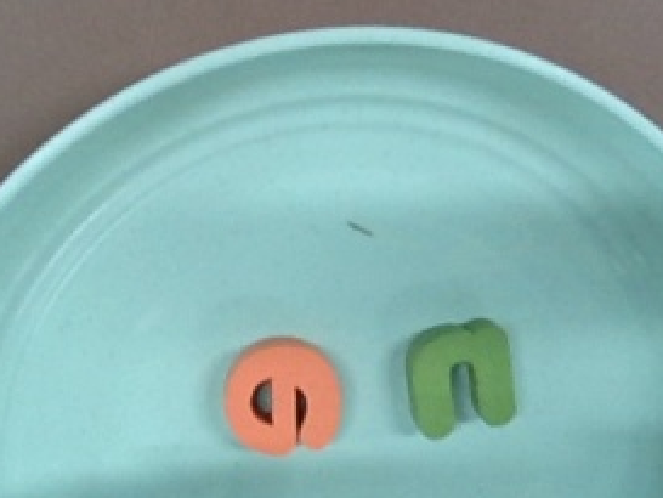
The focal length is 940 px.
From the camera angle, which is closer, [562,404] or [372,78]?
[372,78]

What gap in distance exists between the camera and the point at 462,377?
0.218 metres

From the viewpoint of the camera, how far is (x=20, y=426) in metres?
0.203

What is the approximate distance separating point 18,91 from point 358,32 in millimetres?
74

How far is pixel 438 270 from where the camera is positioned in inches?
8.37

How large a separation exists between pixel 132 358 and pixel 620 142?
11.4 centimetres

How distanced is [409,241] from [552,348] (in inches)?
1.69

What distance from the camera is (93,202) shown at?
19.3 centimetres

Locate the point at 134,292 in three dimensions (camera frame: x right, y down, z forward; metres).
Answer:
(-0.042, 0.009, 0.203)

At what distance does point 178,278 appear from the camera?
0.205m

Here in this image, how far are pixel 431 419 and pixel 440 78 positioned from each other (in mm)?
77

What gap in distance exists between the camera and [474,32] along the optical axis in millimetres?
209

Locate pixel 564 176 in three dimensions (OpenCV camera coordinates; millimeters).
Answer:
(51, -16, 205)

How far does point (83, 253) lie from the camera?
197 millimetres

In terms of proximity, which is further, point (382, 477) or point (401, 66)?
point (382, 477)

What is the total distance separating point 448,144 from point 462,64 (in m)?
0.022

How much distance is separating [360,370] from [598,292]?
57mm

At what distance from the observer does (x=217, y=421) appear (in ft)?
0.701

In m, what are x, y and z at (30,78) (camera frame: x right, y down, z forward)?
(-0.064, -0.036, 0.198)

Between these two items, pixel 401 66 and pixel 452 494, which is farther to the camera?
pixel 452 494

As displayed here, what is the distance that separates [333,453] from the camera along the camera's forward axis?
219mm
